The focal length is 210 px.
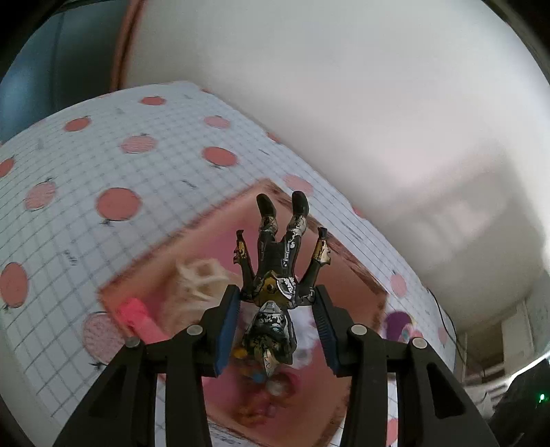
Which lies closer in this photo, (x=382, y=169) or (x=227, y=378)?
(x=227, y=378)

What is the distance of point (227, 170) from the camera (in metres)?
0.375

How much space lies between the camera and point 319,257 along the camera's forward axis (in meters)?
0.126

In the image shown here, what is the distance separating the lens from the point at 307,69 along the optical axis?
0.418 metres

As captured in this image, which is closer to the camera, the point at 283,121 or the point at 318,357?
the point at 318,357

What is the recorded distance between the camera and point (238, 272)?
269mm

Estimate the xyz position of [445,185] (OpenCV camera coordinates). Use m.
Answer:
(0.429, -0.125, 0.390)

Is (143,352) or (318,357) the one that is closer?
(143,352)

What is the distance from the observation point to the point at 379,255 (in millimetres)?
447

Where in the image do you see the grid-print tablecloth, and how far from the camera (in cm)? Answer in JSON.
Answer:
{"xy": [103, 165], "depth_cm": 25.3}

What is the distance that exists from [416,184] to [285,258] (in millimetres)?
498

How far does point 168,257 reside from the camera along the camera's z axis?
0.610 ft

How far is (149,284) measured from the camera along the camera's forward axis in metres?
0.184

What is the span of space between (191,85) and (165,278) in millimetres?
648

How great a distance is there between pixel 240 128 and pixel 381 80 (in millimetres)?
373

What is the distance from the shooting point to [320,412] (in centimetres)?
15.1

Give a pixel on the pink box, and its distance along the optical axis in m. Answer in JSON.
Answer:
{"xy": [344, 275], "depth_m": 0.272}

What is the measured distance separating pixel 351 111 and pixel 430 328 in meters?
0.593

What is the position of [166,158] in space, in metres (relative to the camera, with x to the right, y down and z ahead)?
(-0.191, -0.137, 0.324)
